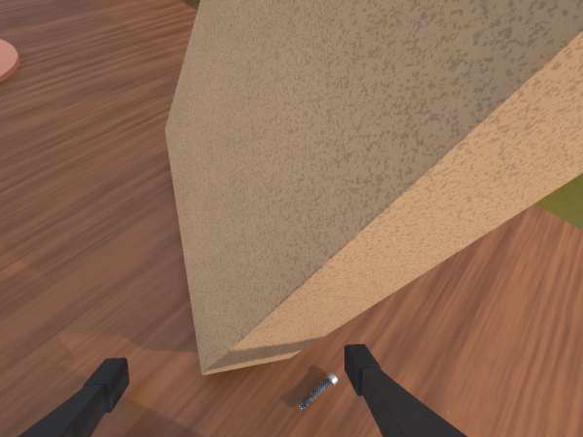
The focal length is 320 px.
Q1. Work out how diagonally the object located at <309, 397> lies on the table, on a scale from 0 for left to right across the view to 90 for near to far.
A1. 40°.

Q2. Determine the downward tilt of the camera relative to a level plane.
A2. 52°.

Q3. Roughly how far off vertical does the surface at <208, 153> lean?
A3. 21°.

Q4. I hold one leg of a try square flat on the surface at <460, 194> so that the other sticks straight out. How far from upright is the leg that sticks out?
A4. 90°.

